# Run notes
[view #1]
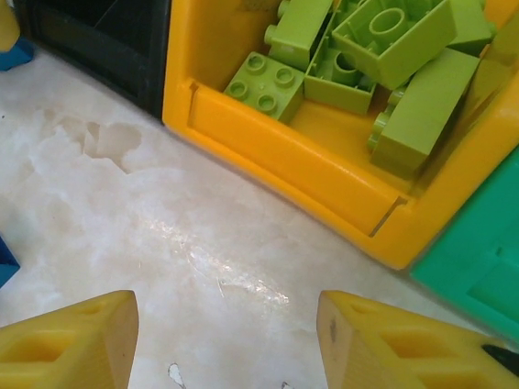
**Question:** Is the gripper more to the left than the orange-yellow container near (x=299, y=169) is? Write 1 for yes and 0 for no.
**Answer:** 1

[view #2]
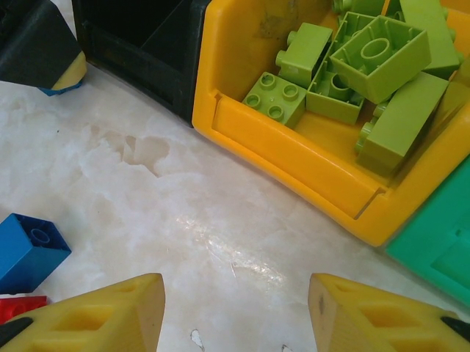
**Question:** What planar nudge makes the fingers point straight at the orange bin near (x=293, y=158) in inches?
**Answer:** 1.1 inches to the right and 0.8 inches up to line up with the orange bin near (x=293, y=158).

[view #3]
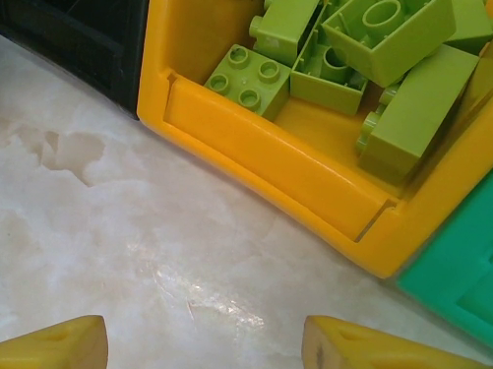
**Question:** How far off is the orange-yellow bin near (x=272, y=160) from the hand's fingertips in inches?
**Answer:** It measures 2.8 inches.

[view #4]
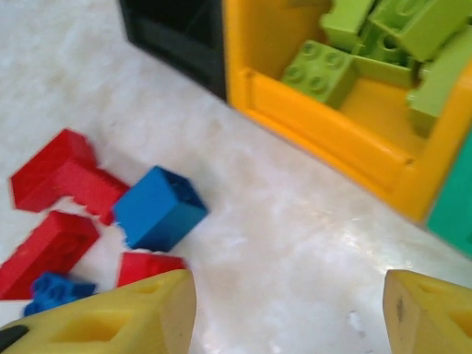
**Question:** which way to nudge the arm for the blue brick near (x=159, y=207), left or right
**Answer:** Left for the blue brick near (x=159, y=207).

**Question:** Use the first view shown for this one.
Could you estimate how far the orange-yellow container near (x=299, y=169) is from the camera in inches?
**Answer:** Its depth is about 5.6 inches.

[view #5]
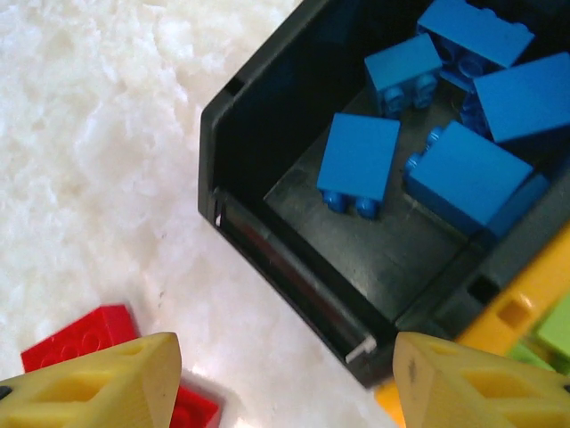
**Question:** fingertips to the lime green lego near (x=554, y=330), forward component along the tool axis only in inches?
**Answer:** 1.2 inches from the fingertips.

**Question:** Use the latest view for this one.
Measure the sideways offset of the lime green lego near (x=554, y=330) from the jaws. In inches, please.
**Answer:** 4.0 inches to the right, roughly.

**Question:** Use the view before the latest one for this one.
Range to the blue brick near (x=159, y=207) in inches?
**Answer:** Roughly 8.0 inches.

